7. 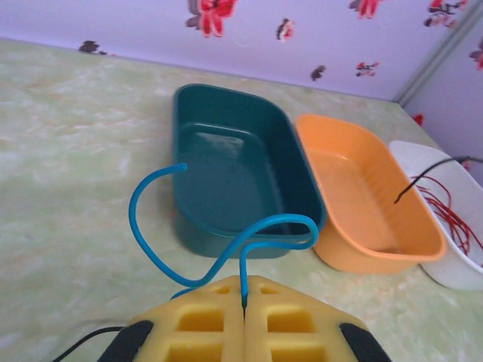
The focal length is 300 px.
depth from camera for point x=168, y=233 Approximately 31.3cm
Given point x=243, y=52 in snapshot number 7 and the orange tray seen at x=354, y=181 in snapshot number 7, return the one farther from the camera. Point x=243, y=52 in snapshot number 7
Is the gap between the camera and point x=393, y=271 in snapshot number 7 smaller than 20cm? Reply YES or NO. NO
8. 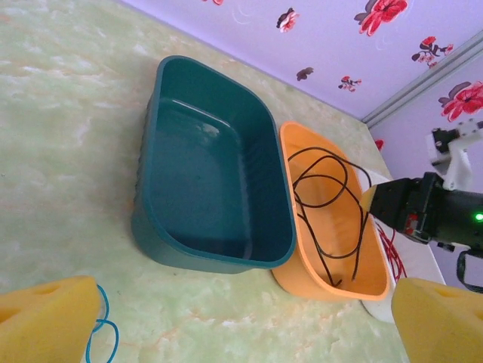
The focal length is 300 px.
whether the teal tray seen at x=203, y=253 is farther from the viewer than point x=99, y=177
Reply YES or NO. NO
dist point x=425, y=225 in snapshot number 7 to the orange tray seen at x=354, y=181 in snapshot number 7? Approximately 12.6cm
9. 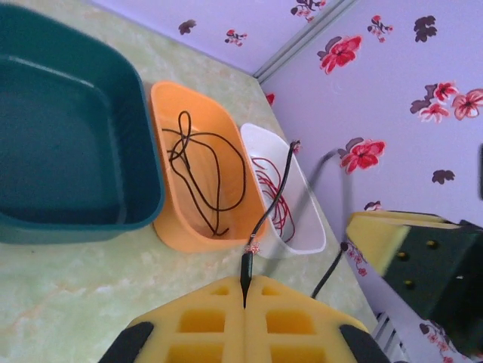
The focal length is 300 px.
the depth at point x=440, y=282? Approximately 17.1cm
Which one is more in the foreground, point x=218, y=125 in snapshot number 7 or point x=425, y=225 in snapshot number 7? Point x=425, y=225 in snapshot number 7
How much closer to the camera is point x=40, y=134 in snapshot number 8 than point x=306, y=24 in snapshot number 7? 33.6cm
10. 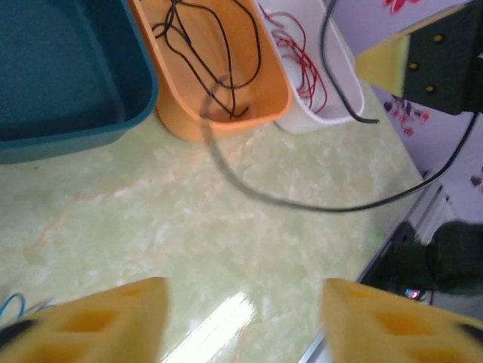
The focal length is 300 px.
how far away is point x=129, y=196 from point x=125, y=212 Approximately 1.5cm
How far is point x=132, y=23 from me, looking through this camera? Approximately 26.2cm
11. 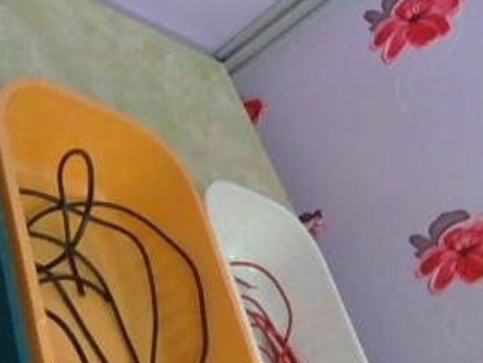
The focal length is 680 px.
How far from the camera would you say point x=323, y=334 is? Approximately 55.5cm
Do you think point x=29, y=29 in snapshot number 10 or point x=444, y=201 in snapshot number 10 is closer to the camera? Point x=29, y=29 in snapshot number 10
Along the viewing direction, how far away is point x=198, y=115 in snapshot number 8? Approximately 40.1cm
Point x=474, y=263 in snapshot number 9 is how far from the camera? Approximately 16.9cm
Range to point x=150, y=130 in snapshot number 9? Approximately 34.2cm
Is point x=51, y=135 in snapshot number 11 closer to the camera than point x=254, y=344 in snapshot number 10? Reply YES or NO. NO
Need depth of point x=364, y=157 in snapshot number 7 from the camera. Approximately 49.2cm
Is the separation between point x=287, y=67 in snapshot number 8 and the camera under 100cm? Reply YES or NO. YES
